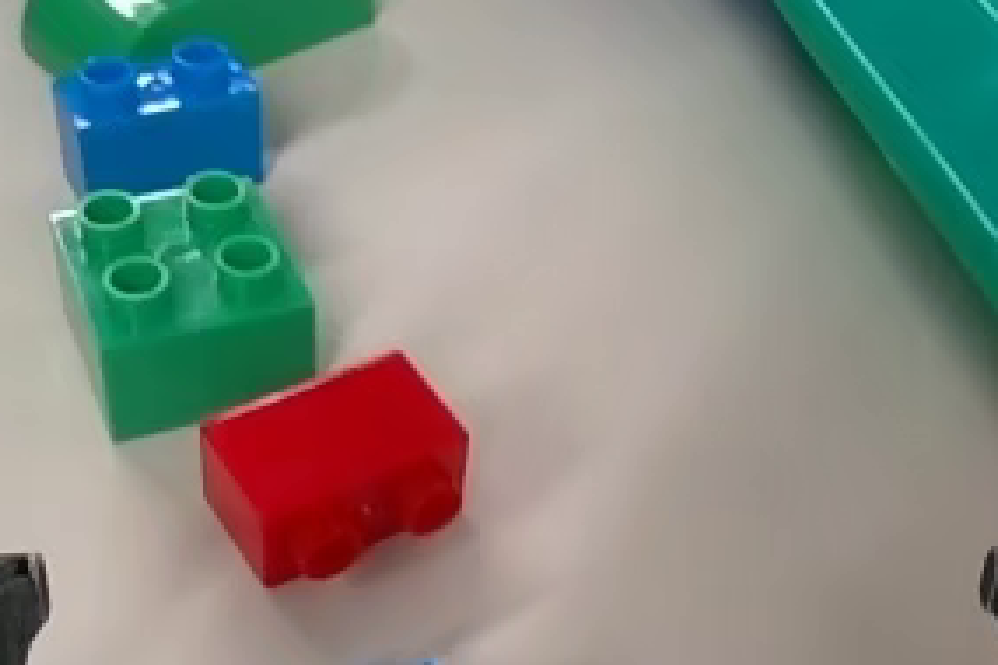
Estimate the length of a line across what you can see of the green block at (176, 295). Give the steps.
Actual size ~ 3.3 cm
Endpoints: (78, 330), (290, 257)
Size in the image = sqrt((290 - 78)**2 + (330 - 257)**2) = 224 px
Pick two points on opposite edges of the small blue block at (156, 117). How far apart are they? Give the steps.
Actual size ~ 3.3 cm
Endpoints: (61, 129), (259, 105)
Size in the image = sqrt((259 - 61)**2 + (129 - 105)**2) = 199 px
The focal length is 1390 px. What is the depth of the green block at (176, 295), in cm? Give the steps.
Depth = focal length * actual size / size in the image = 1390 * 3.3 / 224 = 20.5 cm
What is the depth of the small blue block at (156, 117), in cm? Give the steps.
Depth = focal length * actual size / size in the image = 1390 * 3.3 / 199 = 23.1 cm
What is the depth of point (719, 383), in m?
0.23
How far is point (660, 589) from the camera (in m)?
0.20
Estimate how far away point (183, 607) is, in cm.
19.6
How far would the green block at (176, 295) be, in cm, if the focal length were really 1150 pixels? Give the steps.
Depth = focal length * actual size / size in the image = 1150 * 3.3 / 224 = 16.9 cm
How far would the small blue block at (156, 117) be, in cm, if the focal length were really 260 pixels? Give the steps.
Depth = focal length * actual size / size in the image = 260 * 3.3 / 199 = 4.3 cm
